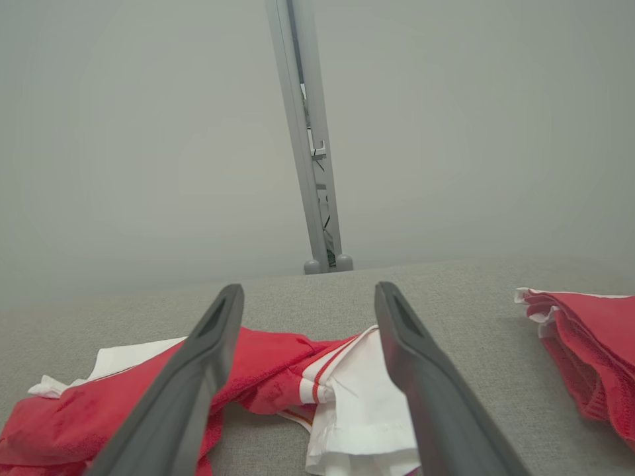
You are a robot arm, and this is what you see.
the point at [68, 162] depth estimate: 69 centimetres.
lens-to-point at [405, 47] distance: 60 centimetres.
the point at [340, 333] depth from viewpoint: 33 centimetres.
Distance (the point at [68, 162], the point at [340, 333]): 72 centimetres.
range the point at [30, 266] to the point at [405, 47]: 100 centimetres.
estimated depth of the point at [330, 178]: 71 centimetres.
